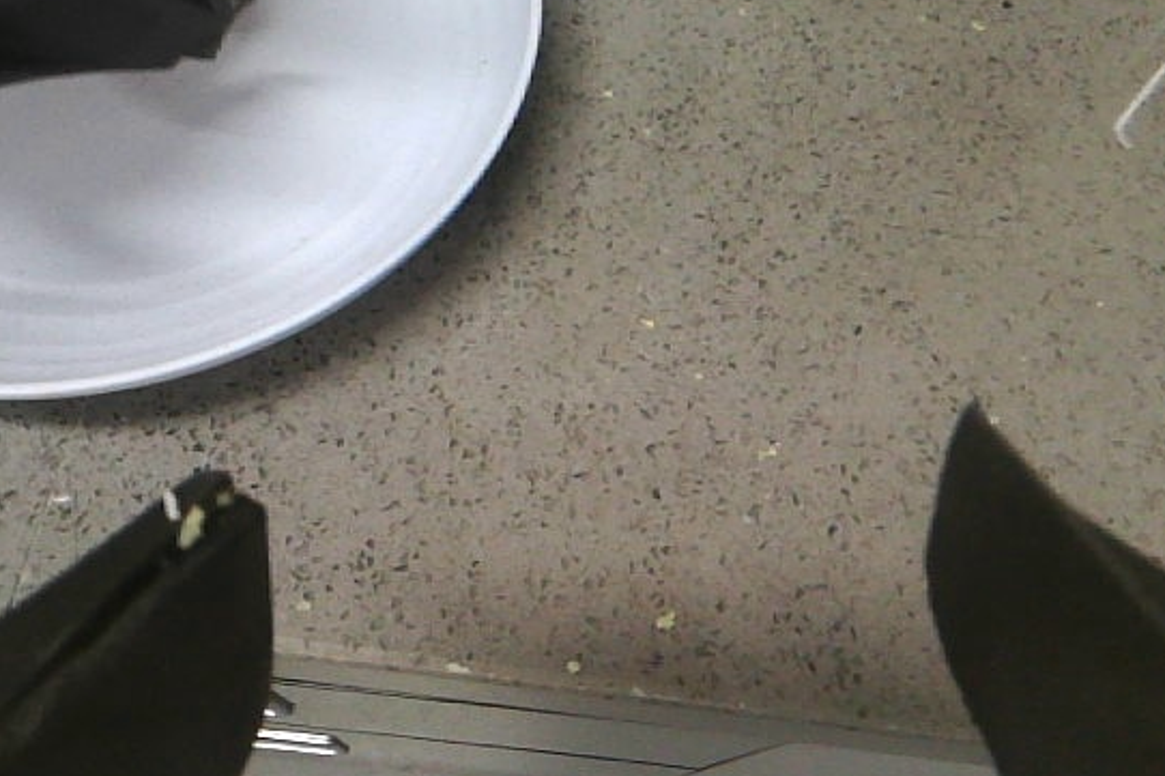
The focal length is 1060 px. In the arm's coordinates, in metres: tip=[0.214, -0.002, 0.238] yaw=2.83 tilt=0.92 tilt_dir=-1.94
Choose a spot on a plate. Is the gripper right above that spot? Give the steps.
Plate: pixel (102, 233)
Spot straight below the gripper: (560, 721)
Offset right in the picture ≈ -0.117 m
Offset up in the picture ≈ 0.116 m
Picture right, in the arm's axes = (cos(yaw), sin(yaw)) = (cos(2.83), sin(2.83)) = (-0.952, 0.307)
Picture up, in the arm's axes = (-sin(yaw), cos(yaw)) = (-0.307, -0.952)
Move = offset right · picture right + offset up · picture up = -0.117 · (-0.952, 0.307) + 0.116 · (-0.307, -0.952) = (0.076, -0.146) m
Target = tip + move = (0.214, -0.002) + (0.076, -0.146) = (0.290, -0.148) m
Length of the move = √(0.076² + (-0.146)²) = 0.165 m
Lined up (within 0.02 m)? 0.165 ≥ 0.02, so no
